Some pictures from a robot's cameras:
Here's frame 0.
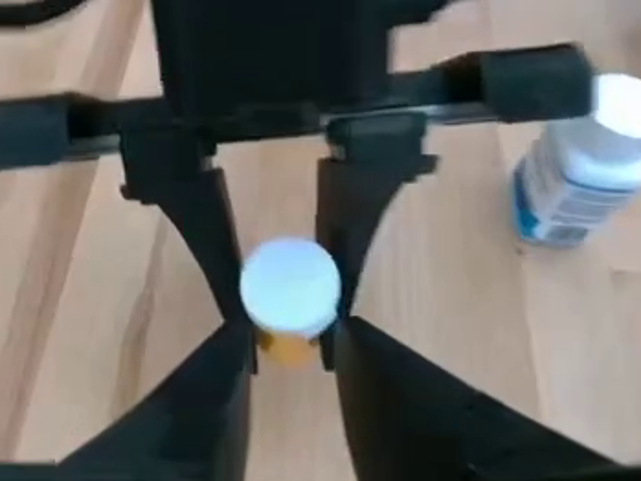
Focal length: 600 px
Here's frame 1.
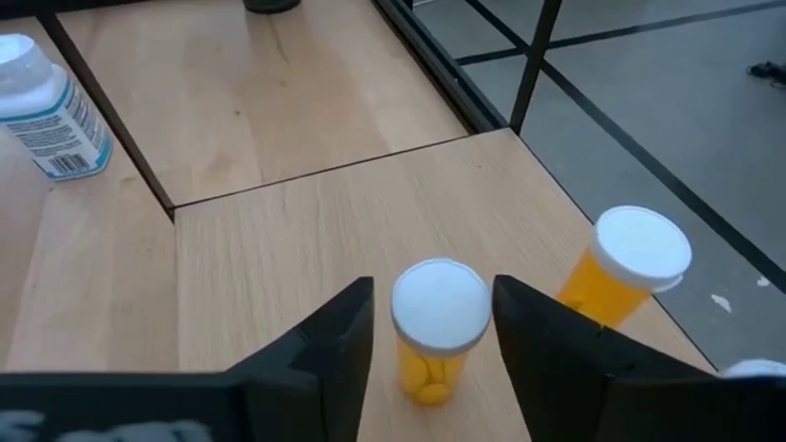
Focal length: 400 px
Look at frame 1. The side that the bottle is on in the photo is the right.
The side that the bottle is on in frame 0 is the right.
